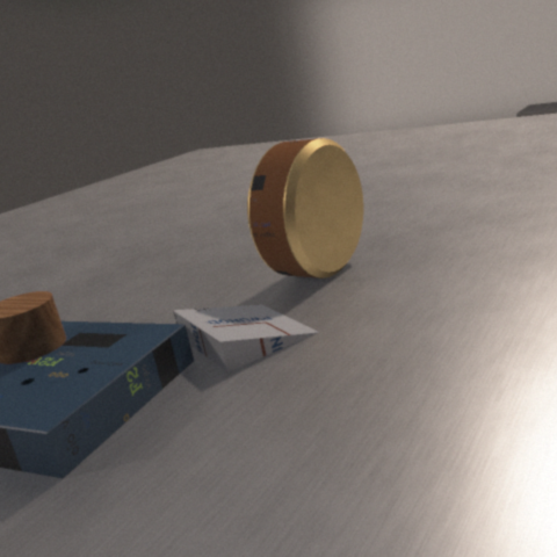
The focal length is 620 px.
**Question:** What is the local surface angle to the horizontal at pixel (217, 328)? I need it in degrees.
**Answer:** 17 degrees

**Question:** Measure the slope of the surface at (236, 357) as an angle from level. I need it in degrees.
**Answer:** 90 degrees

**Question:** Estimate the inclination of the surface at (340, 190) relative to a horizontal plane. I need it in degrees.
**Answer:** 90 degrees

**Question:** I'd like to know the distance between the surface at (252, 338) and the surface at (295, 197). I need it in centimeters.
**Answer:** 9.2 cm

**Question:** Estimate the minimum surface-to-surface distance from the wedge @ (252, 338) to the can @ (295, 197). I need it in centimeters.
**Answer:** 2.6 cm

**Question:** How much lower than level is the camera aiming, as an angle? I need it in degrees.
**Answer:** 19 degrees

